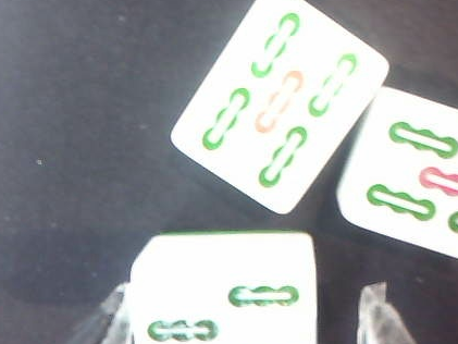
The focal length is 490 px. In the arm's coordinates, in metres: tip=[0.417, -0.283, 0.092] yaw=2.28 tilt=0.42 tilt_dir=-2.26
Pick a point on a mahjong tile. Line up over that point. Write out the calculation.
Mahjong tile: at (227, 310)
Going straight down, the gripper lands at: (262, 260)
Error right in the image ≈ -0.008 m
Error up in the image ≈ -0.011 m
Image right, in the arm's axes = (cos(yaw), sin(yaw)) = (cos(2.28), sin(2.28)) = (-0.651, 0.759)
Image up, in the arm's axes = (-sin(yaw), cos(yaw)) = (-0.759, -0.651)
Move = error right * image right + error up * image up = -0.008 * (-0.651, 0.759) + (-0.011) * (-0.759, -0.651) = (0.014, 0.001) m
Goal = tip + move = (0.417, -0.283) + (0.014, 0.001) = (0.431, -0.282) m
Distance to move = sqrt(0.014^2 + 0.001^2) = 0.014 m
Already lined up (within 0.02 m)? 0.014 < 0.02, so yes
